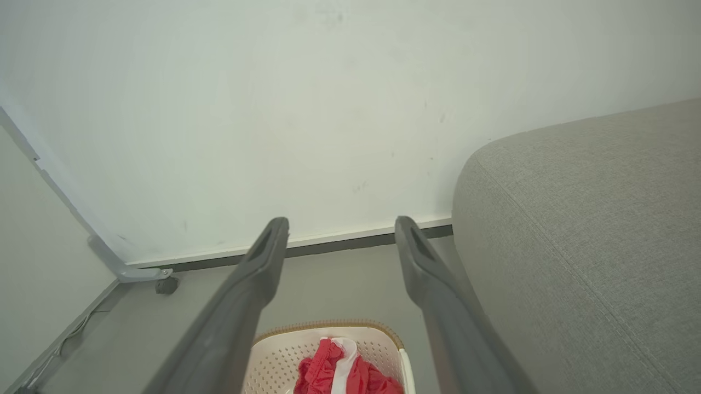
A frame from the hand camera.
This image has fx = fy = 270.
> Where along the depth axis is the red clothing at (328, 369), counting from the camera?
About 44.4cm.
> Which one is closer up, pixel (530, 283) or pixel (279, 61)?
Pixel (530, 283).
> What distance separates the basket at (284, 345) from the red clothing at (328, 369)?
About 11.0cm.
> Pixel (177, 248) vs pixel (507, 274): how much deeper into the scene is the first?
About 54.2cm.
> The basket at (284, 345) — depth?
About 50.6cm.
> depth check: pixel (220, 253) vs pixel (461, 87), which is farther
Pixel (220, 253).
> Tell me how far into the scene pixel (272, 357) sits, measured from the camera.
About 50.9cm.
